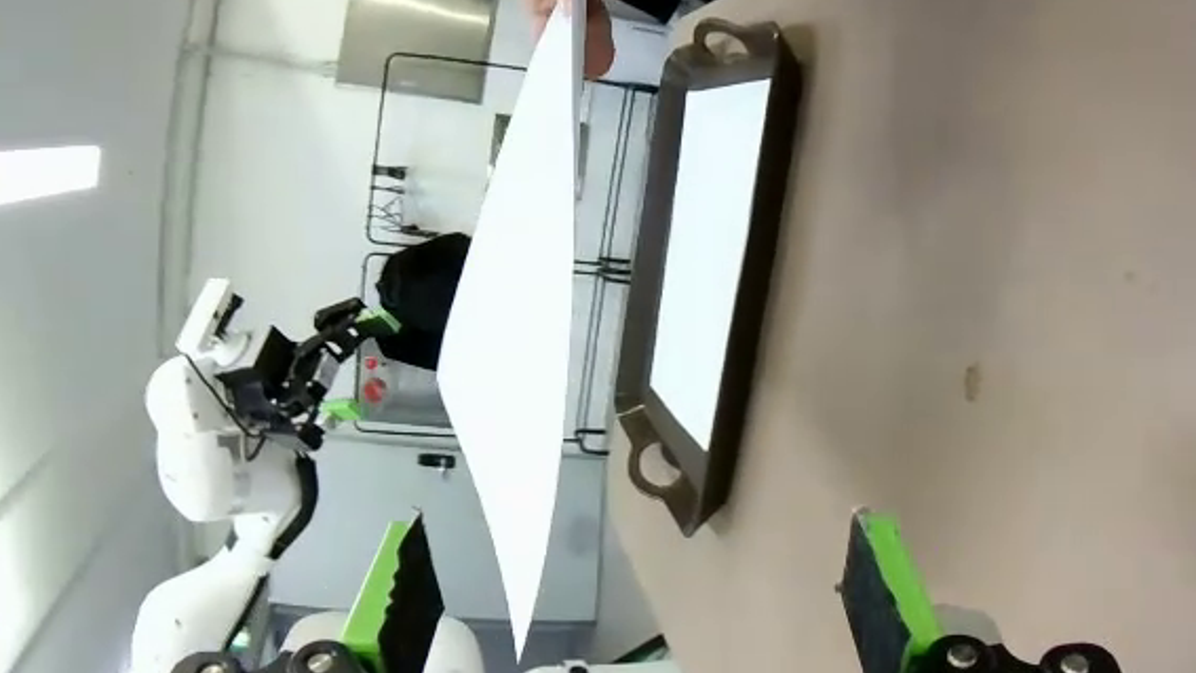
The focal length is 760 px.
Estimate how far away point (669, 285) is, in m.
0.743
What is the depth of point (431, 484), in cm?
450.6
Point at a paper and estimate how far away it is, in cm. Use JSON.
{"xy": [722, 117], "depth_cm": 63.8}
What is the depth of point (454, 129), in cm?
413.1
